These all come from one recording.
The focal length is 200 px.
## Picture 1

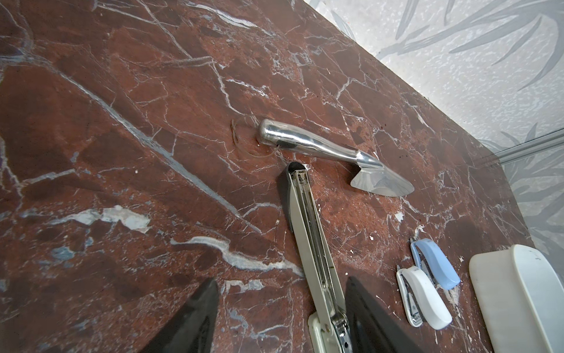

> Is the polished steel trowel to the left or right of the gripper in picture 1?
right
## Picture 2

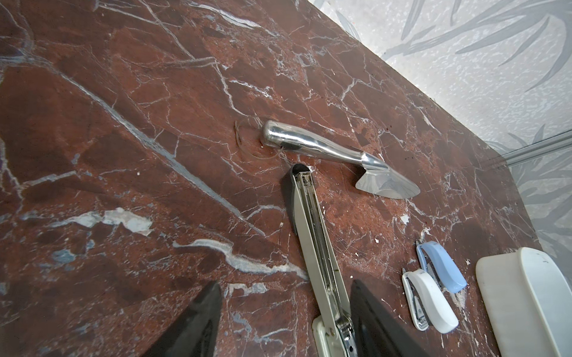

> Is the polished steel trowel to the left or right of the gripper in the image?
right
